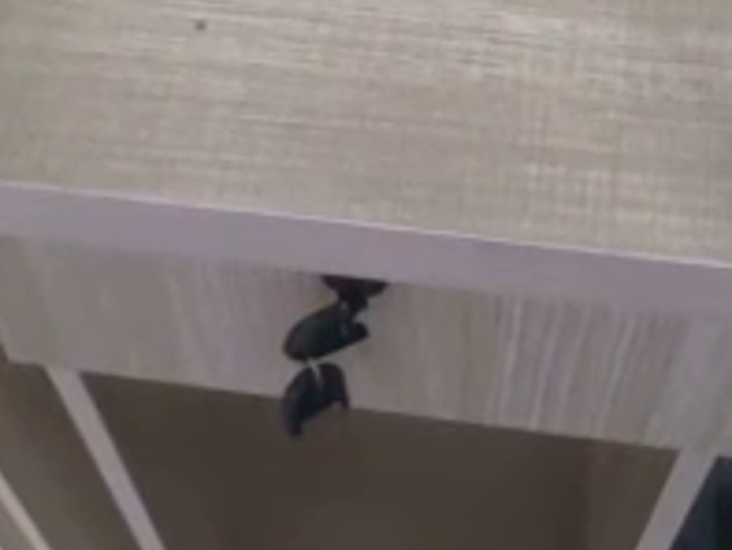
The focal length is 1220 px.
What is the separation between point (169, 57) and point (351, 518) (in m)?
0.580

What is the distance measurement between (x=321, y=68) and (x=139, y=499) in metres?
0.334

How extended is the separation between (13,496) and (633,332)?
12.79 inches

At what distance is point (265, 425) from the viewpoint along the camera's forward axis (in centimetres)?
94.1

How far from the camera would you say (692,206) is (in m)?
0.350

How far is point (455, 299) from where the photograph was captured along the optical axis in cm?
39.8

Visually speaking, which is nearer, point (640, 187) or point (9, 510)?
point (640, 187)

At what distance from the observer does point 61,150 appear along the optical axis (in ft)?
1.191

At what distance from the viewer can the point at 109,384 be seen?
1.879 ft

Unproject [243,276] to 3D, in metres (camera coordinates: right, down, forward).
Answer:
(-0.041, 0.001, 0.405)

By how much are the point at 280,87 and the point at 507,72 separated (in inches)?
2.68

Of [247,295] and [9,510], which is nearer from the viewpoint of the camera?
[247,295]

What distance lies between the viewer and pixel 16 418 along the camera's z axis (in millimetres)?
566

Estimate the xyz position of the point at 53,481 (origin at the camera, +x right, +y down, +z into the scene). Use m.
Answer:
(-0.160, 0.105, 0.625)

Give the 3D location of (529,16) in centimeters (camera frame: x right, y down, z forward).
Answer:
(4.9, -7.9, 39.0)

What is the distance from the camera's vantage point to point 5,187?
35.8 cm

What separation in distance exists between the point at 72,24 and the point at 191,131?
2.41 inches

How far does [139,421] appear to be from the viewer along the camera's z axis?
62.5cm

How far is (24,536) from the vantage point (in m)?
0.618

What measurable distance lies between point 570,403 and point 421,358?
2.27 inches
